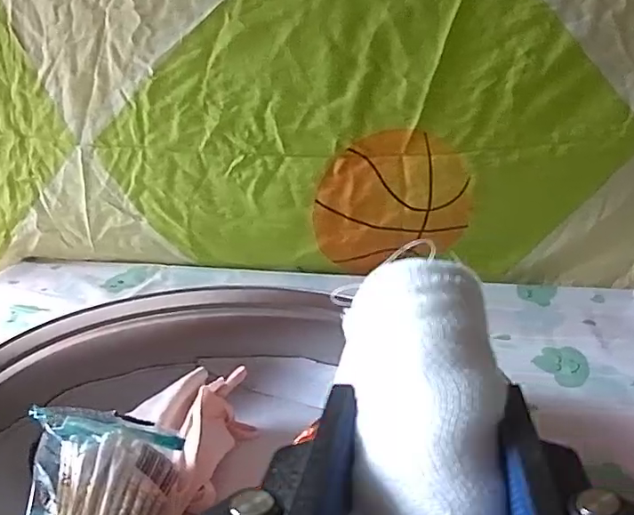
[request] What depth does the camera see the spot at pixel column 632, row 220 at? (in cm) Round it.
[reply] 48 centimeters
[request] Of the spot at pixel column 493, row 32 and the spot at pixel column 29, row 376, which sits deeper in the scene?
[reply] the spot at pixel column 493, row 32
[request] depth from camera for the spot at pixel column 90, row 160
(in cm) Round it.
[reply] 52 centimeters
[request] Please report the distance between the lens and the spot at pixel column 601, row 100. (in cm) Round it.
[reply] 43 centimeters
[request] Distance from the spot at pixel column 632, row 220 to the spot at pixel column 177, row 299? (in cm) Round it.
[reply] 43 centimeters
